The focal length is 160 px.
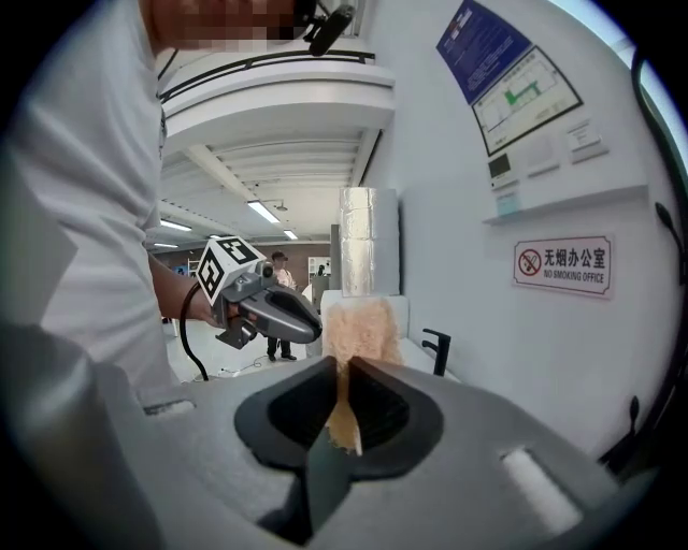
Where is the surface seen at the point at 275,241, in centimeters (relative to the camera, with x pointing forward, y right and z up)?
(591.6, -269.0, 125.6)

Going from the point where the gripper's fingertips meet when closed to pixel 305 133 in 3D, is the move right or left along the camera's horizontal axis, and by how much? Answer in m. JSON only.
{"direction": "left", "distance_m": 0.423}

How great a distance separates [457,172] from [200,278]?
791 mm

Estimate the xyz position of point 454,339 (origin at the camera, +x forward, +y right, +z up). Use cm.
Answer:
(53.9, 42.3, -25.9)

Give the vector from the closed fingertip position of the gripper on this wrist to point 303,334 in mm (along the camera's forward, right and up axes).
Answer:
(75, -42, -19)

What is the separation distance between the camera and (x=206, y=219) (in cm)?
344.7

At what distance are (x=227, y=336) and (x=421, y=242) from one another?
85.8 cm

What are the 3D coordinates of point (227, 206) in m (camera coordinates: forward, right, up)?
(3.005, -2.633, 1.494)

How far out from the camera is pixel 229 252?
193mm

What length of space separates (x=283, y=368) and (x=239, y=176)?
2972mm

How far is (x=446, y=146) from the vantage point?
1.629 ft

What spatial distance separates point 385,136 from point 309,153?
3.480ft

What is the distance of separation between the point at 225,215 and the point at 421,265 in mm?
4569

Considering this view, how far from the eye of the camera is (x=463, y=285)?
514 mm

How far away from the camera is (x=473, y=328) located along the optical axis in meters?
0.455

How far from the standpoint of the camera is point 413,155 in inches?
30.47

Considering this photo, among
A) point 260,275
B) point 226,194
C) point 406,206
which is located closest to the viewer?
point 260,275

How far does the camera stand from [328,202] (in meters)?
3.353

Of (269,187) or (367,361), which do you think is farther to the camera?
(269,187)

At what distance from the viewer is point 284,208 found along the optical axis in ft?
8.936

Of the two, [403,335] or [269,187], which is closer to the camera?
[403,335]

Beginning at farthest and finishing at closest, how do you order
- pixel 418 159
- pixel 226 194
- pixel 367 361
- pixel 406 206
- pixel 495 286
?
pixel 226 194 > pixel 406 206 > pixel 418 159 > pixel 495 286 > pixel 367 361

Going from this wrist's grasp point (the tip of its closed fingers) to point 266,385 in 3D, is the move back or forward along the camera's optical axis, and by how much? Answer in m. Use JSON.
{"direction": "back", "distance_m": 0.046}

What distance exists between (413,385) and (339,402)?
0.070m

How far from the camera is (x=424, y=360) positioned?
0.640 metres

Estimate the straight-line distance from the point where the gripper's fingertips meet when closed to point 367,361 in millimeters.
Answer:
23

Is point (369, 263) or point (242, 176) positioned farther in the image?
point (242, 176)
